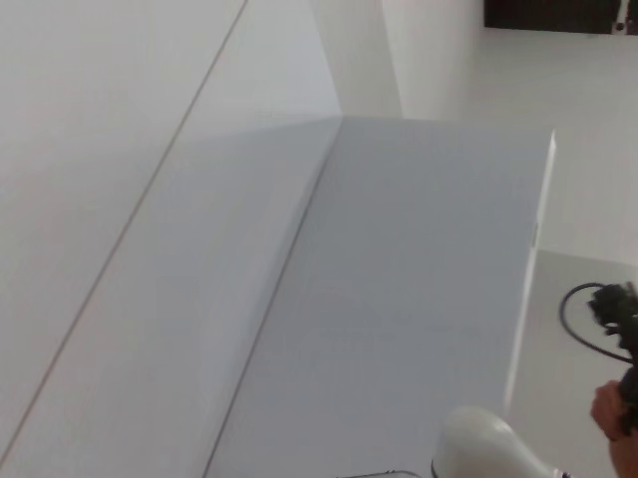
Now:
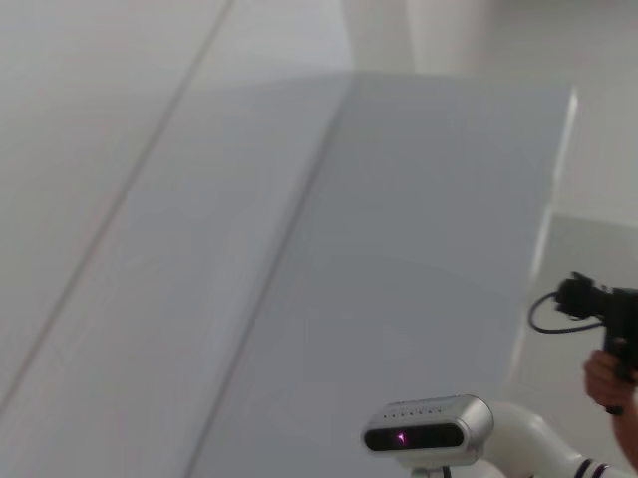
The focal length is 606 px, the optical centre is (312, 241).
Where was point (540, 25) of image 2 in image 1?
[524, 67]
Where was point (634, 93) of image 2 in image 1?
[617, 132]
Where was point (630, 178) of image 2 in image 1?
[616, 215]
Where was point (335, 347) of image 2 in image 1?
[326, 388]
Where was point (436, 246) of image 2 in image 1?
[424, 287]
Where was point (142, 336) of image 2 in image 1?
[134, 381]
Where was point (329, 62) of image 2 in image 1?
[318, 109]
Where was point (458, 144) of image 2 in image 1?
[443, 187]
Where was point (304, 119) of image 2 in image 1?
[294, 164]
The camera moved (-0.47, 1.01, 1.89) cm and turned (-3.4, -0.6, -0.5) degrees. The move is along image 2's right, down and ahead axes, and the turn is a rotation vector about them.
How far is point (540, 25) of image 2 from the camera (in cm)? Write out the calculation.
Same point in image 1: (524, 67)
Lens distortion: small
Corrected for the turn = (524, 67) rotated by (3.4, 0.6, 0.5) degrees = (537, 29)
Shift in y = 29 - 25 = 4 px, too small to triangulate
Depth ≈ 243.2 cm
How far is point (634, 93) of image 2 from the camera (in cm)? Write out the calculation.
Same point in image 1: (617, 132)
Lens distortion: small
Corrected for the turn = (617, 132) rotated by (3.4, 0.6, 0.5) degrees = (630, 96)
Shift in x = 630 - 634 = -4 px, too small to triangulate
Depth ≈ 219.0 cm
